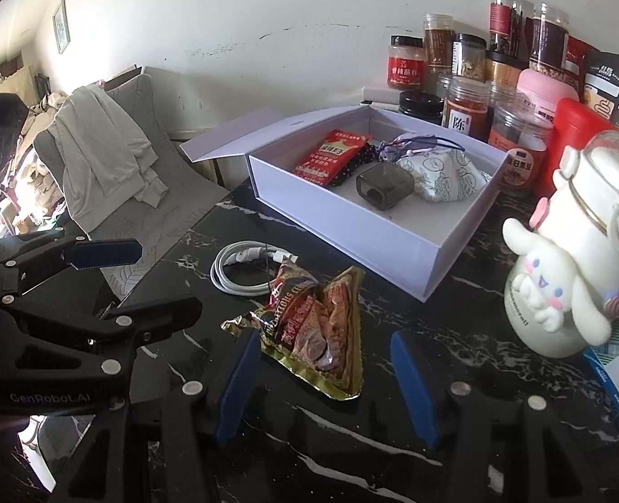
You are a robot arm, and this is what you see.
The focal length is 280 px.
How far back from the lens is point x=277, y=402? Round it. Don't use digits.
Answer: Seventeen centimetres
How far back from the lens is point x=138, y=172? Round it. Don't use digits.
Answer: Seventy-two centimetres
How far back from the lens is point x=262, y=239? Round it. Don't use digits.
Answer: Twenty-eight centimetres
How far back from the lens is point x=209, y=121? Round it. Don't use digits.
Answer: Eighty-two centimetres
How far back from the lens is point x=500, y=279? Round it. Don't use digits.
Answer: Twenty-one centimetres
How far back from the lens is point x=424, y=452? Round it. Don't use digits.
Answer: Thirteen centimetres
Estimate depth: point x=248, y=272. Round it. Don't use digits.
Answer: Twenty-five centimetres
